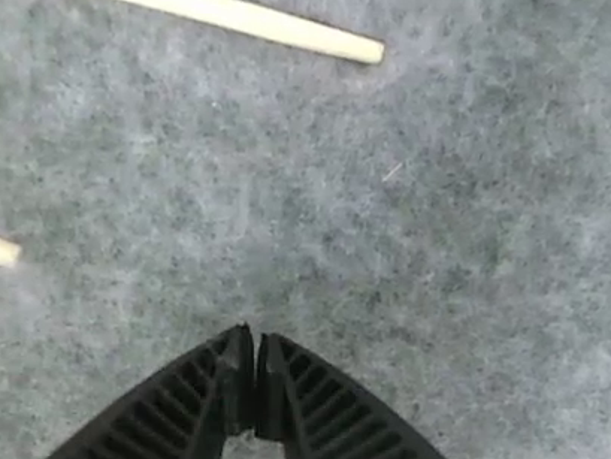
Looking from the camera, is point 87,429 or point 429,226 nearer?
point 87,429

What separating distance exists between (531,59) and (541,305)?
5.1 centimetres

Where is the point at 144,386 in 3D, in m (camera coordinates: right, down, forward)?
(-0.025, 0.024, 0.104)

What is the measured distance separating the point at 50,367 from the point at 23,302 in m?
0.013

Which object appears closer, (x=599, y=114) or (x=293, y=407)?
(x=293, y=407)

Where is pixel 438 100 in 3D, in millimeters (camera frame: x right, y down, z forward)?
(27, -26, 137)

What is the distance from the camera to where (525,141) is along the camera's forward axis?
0.142 meters

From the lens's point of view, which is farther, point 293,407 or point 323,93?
point 323,93

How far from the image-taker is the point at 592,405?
0.150 metres

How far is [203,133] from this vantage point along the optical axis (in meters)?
0.129

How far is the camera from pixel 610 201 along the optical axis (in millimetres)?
147

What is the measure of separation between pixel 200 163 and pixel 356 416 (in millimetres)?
56

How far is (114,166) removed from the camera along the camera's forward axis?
126mm

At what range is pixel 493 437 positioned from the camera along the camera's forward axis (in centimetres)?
14.6

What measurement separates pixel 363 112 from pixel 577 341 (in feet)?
0.222

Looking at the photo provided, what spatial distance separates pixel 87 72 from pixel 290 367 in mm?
65

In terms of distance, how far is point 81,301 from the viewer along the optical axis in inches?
4.98

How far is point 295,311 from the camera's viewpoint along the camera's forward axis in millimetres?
135

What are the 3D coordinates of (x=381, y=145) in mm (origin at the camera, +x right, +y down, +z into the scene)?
(15, -17, 136)

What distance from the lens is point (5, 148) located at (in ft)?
0.401

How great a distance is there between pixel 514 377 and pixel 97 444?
0.298ft
